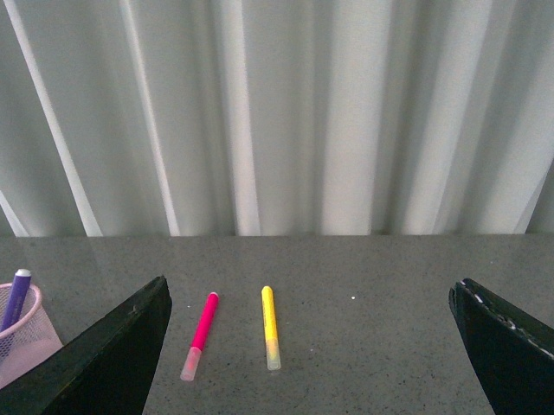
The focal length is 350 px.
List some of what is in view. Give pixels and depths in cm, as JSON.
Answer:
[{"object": "pink pen", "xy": [201, 332], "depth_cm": 43.8}]

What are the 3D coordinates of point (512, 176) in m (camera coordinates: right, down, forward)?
(0.408, -0.061, 0.592)

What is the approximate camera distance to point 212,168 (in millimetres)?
625

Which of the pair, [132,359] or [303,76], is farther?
[303,76]

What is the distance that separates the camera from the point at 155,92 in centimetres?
51.7

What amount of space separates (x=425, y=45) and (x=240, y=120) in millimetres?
303

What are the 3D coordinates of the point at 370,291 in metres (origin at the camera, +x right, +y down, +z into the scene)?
(0.138, 0.119, 0.511)

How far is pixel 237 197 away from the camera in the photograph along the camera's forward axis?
62.2 centimetres

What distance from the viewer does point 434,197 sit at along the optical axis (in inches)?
23.86

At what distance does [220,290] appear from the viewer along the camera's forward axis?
0.524 meters

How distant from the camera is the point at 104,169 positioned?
23.85 inches

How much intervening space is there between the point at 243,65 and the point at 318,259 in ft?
1.073

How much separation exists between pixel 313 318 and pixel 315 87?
13.85 inches

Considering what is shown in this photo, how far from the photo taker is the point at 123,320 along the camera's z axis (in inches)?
3.08

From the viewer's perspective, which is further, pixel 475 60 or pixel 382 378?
pixel 475 60

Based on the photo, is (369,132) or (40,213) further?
(40,213)

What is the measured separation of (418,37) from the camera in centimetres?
51.7

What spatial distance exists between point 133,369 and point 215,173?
1.858 ft
